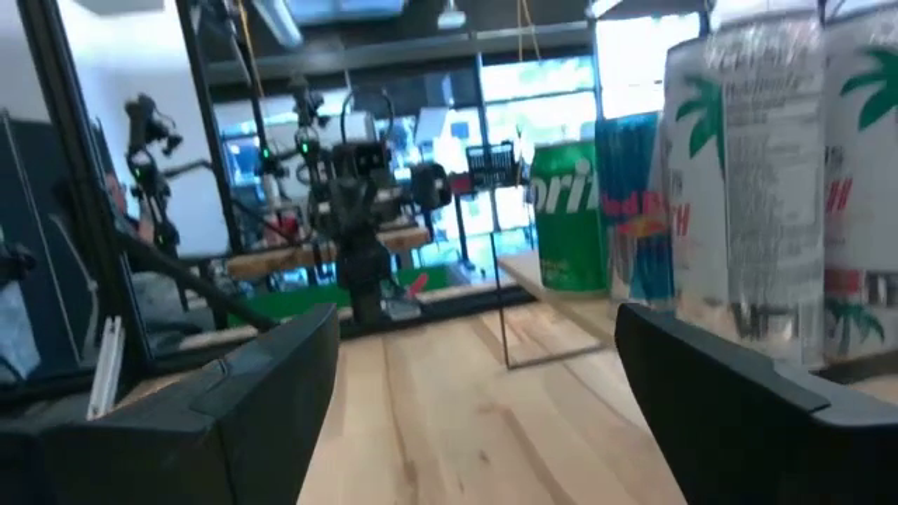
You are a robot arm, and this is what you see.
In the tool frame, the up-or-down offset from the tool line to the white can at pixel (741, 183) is 1.9 cm up.
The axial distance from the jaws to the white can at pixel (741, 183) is 7.9 cm.
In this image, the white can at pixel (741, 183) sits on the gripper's right.
